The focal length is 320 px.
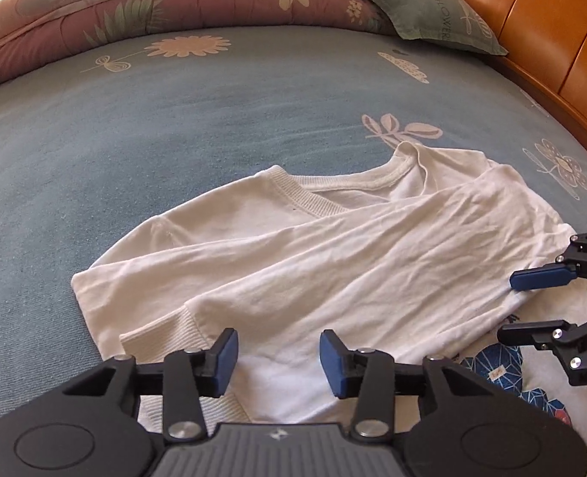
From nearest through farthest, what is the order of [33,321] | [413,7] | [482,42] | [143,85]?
[33,321] → [143,85] → [413,7] → [482,42]

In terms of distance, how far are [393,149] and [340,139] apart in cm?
5.8

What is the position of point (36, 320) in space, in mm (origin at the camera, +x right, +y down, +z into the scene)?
(-162, 49, 148)

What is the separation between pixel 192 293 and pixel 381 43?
70.3 centimetres

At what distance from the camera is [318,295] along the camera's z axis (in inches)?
7.52

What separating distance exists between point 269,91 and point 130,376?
0.360 m

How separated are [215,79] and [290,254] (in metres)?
0.290

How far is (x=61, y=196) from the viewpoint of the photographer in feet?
0.700

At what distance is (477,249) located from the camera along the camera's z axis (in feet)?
0.760

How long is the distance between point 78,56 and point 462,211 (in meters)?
0.681

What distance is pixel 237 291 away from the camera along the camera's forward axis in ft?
0.589

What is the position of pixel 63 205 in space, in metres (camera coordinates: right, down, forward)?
(-0.185, -0.030, 0.208)

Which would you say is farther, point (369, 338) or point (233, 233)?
point (233, 233)

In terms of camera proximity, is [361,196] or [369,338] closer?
[369,338]

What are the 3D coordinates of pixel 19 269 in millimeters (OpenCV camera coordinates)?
(-199, 18, 167)

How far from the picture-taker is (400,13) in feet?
1.995

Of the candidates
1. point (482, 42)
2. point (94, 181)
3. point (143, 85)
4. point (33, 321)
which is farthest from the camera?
point (482, 42)

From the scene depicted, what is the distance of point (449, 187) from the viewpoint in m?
0.275

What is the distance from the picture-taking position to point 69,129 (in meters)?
0.275

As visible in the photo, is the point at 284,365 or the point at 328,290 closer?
the point at 284,365

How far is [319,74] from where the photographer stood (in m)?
0.418

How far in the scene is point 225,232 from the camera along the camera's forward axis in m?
0.213

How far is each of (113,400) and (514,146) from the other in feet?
1.855
